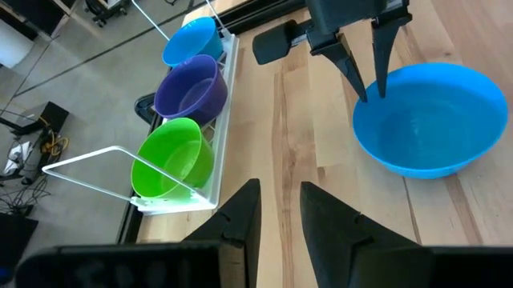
Does the purple mini bowl at (191, 94) need to move down or up in the image so that it reaches the green bowl at (175, 148)?
down
In this photo, is the gripper on the right or the left side of the white rack at (203, 201)?
right
Is the green bowl at (175, 148) to be moved right or left in the image to line up with the gripper, which stays still?
right
To line up with the purple mini bowl at (191, 94), does the gripper go right or left?
left
With the purple mini bowl at (191, 94) as the fixed target, is the white rack at (203, 201) moved down or up in the image?
up
